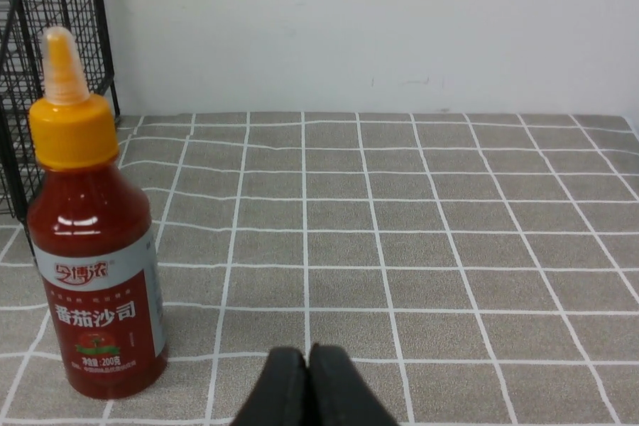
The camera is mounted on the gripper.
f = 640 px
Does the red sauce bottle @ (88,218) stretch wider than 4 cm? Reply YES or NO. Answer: YES
